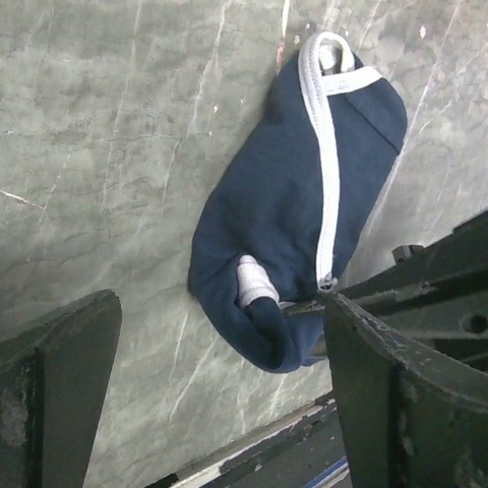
The underwear at (286, 202), length end to end? A rough figure will do. Tell me briefly.
It's about 14 cm long.
I want to know how far the underwear at (286, 202) is from the camera. A rough figure will do. Tell me briefly.
18 cm or so.
